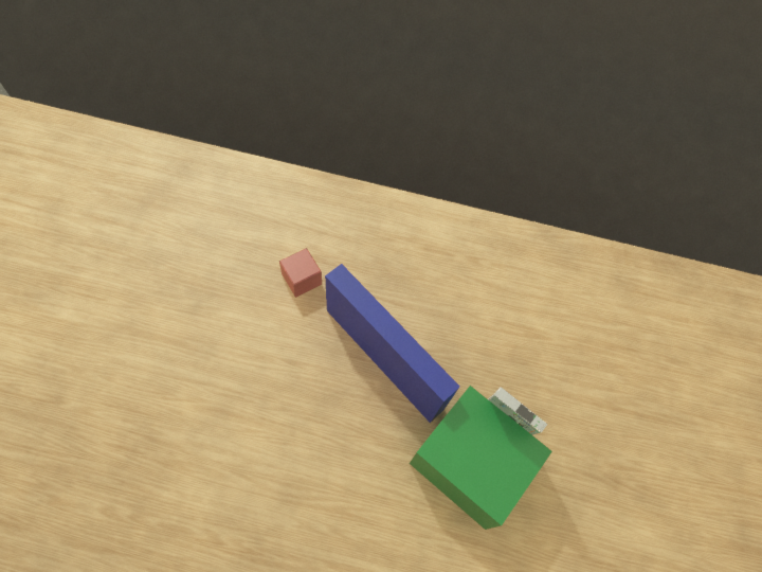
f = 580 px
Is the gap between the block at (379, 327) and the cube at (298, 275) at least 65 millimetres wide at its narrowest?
no
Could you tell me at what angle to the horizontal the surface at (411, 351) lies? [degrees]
0 degrees
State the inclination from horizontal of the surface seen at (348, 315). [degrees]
90 degrees
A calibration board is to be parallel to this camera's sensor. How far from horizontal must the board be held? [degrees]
26 degrees
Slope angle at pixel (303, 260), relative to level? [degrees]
0 degrees
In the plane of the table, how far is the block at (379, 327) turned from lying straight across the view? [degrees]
48 degrees
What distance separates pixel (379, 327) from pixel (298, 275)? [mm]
160 millimetres
